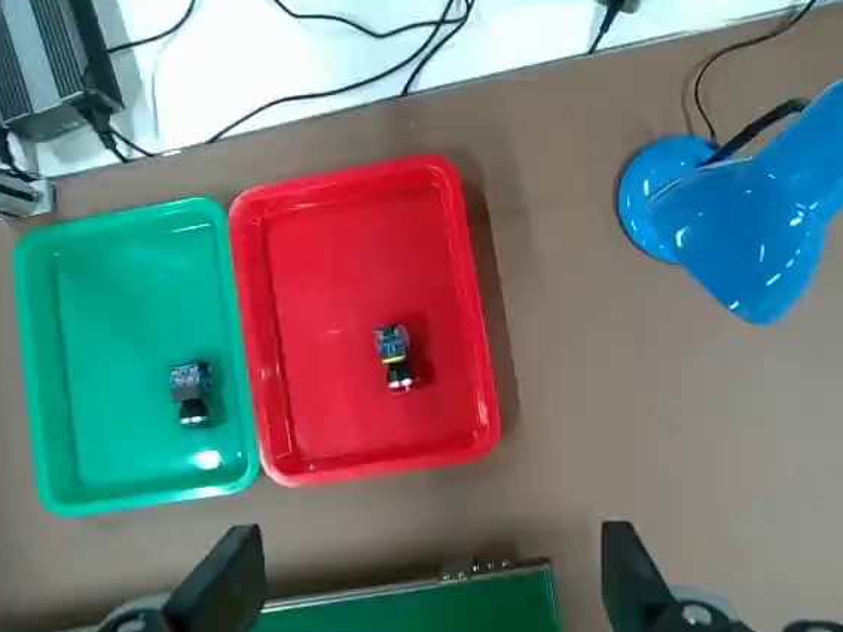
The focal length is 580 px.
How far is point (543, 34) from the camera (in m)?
0.651
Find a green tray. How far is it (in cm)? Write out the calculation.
Pixel: (125, 292)
Edges: (112, 214), (152, 504)
Size in pixels = √((152 − 112)² + (504 − 214)²) = 293 px
Physical size ≈ 33.0 cm
Distance from the camera = focal length × physical size / size in pixels = 580 × 33.0 / 293 = 65.3 cm
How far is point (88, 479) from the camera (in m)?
0.668
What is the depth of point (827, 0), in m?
0.625
